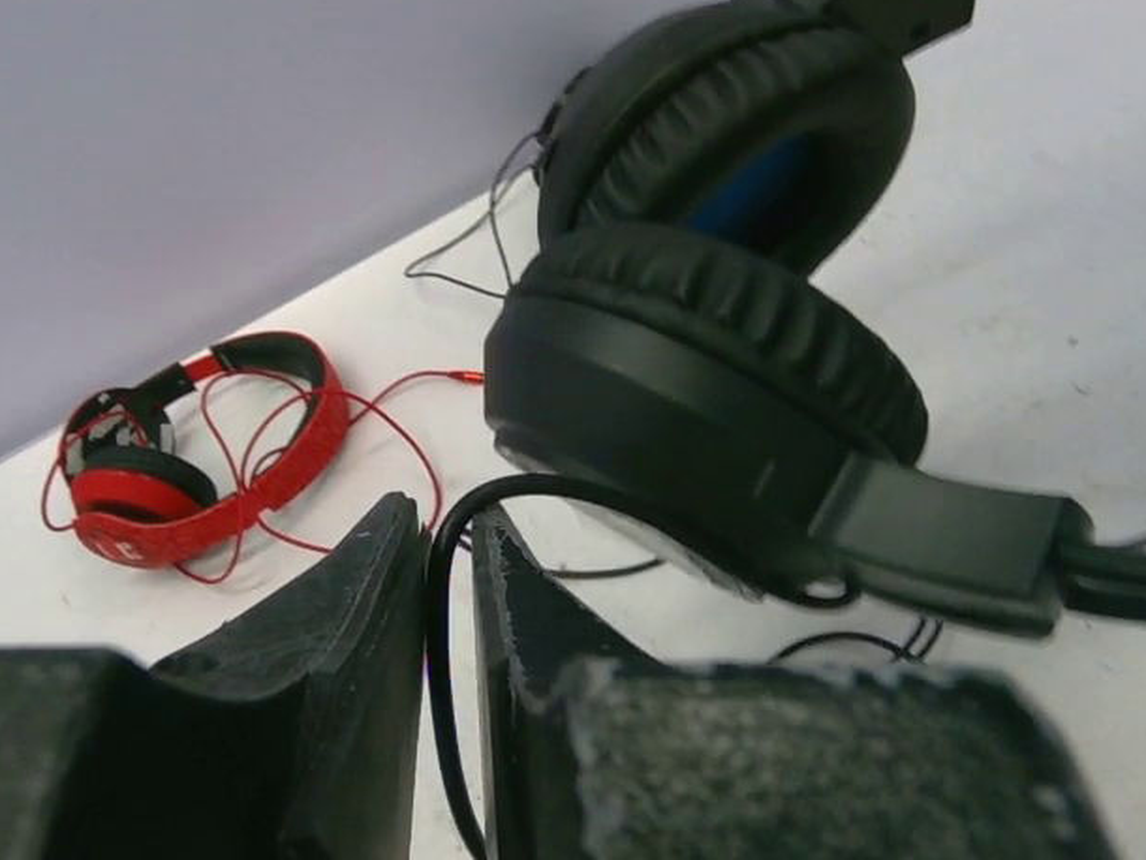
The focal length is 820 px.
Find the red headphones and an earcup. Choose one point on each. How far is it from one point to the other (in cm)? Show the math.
Red headphones: at (153, 517), depth ≈ 49.4 cm
Earcup: at (650, 273), depth ≈ 15.4 cm
Difference across the image ≈ 24.4 cm
Depth difference = 49.4 − 15.4 = 34.0 cm
Total distance = √(difference across the image² + depth difference²) = √(24.4² + 34.0²) = 41.8 cm
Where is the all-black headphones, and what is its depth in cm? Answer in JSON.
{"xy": [696, 389], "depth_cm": 15.0}
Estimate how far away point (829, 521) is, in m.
0.153
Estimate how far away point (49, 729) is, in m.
0.033
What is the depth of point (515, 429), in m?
0.177
